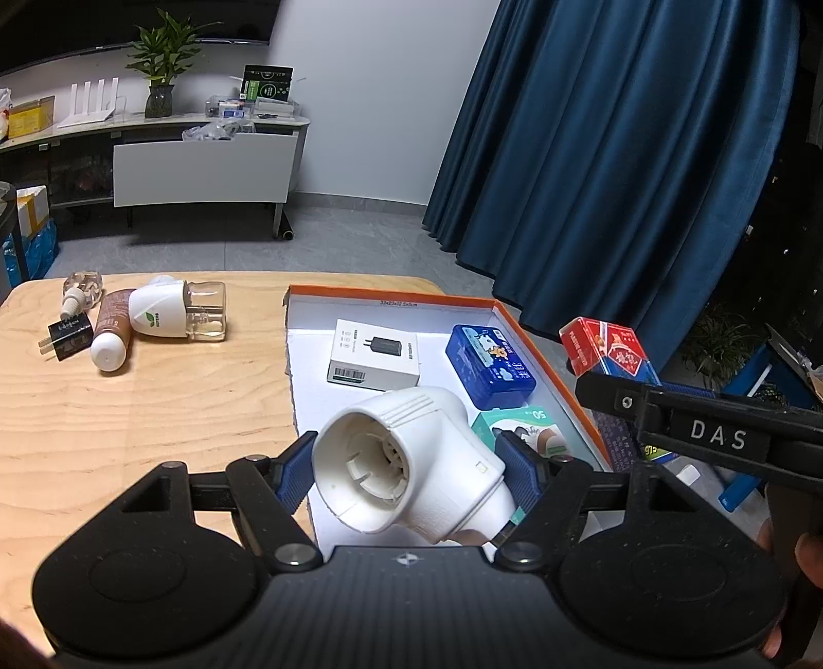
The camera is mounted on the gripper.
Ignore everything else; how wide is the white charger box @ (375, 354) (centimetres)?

roughly 7.4 cm

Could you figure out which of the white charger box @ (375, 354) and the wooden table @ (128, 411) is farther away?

the white charger box

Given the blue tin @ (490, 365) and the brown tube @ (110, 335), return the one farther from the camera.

the blue tin

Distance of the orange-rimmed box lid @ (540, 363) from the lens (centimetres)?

roughly 35.3 cm

